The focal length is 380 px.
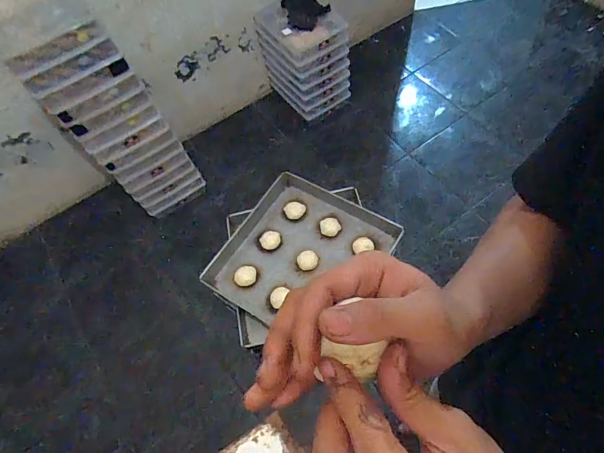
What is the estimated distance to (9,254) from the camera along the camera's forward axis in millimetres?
1619

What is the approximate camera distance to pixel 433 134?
1813mm

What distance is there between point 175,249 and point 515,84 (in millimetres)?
1961

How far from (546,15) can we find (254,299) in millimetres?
2031

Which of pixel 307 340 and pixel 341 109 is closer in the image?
pixel 307 340

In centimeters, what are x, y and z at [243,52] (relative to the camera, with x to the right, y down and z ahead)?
(-26.6, -80.1, 179.1)

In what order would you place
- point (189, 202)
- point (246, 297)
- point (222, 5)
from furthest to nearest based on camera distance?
point (189, 202) → point (222, 5) → point (246, 297)

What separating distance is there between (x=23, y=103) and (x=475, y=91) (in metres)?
2.007

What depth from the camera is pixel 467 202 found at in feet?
5.390

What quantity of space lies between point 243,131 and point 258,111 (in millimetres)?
129

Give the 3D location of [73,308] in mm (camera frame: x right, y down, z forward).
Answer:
(-906, 328, 1605)

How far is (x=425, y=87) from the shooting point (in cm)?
196.1

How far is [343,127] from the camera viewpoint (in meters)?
2.021

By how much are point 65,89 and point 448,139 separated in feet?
5.027

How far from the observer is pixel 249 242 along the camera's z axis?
1.132m

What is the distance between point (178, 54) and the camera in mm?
1656

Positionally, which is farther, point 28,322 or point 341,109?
point 341,109

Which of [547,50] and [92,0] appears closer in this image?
[92,0]

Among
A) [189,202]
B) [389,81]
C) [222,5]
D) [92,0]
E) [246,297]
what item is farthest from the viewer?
[389,81]

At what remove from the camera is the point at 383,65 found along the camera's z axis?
6.763ft

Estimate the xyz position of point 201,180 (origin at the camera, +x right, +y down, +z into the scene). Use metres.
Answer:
(-0.444, -0.206, 1.751)

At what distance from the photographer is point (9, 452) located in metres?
1.459

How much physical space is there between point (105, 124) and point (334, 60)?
0.927 meters
